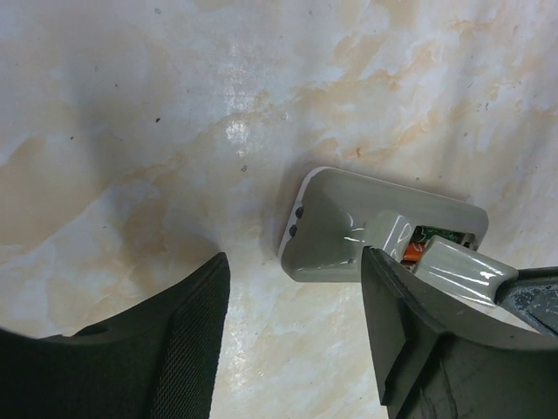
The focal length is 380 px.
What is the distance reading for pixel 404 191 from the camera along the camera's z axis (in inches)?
6.54

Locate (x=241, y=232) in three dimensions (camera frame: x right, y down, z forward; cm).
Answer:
(-1.5, 0.9, 15.2)

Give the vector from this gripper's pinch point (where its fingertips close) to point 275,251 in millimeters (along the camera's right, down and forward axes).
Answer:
(-10, -1, 16)

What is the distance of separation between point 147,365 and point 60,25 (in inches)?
3.48

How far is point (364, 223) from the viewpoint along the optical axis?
0.156 meters

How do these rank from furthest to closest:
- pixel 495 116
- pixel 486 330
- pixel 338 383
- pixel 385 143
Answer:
pixel 338 383, pixel 495 116, pixel 385 143, pixel 486 330

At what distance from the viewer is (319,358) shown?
213mm

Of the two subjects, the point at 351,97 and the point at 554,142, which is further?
the point at 554,142

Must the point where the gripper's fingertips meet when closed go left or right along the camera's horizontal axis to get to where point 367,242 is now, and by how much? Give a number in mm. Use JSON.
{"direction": "right", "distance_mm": 30}

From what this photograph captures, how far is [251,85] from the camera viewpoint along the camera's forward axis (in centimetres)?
13.0

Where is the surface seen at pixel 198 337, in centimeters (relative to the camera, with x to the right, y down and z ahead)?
(-2.0, 3.2, 9.6)

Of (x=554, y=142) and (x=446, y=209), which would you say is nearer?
(x=446, y=209)

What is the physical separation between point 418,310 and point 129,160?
3.75 inches

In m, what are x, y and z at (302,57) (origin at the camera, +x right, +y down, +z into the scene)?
(0.008, -0.054, 0.134)

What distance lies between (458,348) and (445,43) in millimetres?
147

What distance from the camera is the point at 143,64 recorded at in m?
0.111

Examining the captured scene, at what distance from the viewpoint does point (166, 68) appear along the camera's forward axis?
0.376 ft

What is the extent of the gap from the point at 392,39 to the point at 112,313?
0.151 metres

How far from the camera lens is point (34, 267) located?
12.0cm

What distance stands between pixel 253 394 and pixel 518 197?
8.57 inches

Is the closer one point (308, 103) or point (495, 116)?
point (308, 103)

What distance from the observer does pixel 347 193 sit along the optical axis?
14.8 centimetres

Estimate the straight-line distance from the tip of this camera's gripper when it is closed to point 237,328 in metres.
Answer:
0.050

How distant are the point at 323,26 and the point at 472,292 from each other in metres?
0.141

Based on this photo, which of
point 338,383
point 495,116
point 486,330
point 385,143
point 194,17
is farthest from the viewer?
point 338,383

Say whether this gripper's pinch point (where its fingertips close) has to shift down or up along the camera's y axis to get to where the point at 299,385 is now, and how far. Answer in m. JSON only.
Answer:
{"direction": "down", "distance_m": 0.081}

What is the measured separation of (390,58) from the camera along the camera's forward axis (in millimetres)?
153
